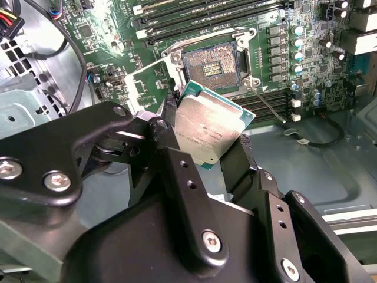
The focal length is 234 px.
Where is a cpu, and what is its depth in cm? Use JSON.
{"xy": [209, 132], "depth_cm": 14.3}
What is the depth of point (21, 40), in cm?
26.0
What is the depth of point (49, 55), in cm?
26.6
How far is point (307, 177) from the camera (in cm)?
23.1
